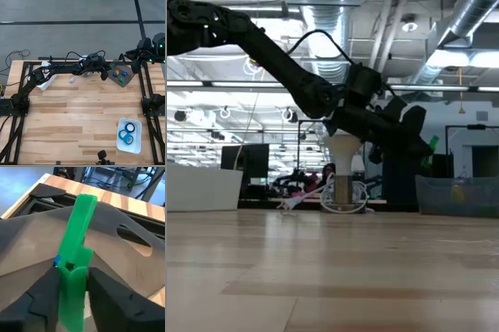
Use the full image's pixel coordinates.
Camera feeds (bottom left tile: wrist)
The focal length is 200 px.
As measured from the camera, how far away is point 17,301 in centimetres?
6.6

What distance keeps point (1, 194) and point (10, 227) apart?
1951mm

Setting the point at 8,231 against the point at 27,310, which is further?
the point at 8,231

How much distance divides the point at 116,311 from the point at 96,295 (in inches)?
0.80

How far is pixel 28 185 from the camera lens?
2.207 metres

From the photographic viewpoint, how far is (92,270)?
103 mm

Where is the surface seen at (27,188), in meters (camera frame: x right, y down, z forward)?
(-0.624, -0.692, 2.153)

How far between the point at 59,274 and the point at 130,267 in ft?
0.637

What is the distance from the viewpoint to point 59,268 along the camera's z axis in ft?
0.336

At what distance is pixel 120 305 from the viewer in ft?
0.227

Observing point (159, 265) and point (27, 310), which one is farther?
point (159, 265)

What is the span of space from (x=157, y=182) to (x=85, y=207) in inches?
62.66

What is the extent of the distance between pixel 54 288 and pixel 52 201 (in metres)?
0.324

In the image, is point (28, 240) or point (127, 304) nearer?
point (127, 304)

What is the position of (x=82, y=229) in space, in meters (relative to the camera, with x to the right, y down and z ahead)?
(0.000, -0.010, 0.102)

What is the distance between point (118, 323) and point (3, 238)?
0.600 feet

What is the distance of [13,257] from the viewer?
0.252 metres

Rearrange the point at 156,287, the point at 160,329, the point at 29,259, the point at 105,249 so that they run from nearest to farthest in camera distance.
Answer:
1. the point at 160,329
2. the point at 156,287
3. the point at 29,259
4. the point at 105,249

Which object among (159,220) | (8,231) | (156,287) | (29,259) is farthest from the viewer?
(159,220)

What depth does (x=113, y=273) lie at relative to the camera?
0.297 metres

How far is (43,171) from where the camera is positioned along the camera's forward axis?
259.7 cm

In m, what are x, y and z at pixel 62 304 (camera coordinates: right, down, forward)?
(-0.011, 0.028, 0.104)

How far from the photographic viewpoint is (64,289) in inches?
4.01
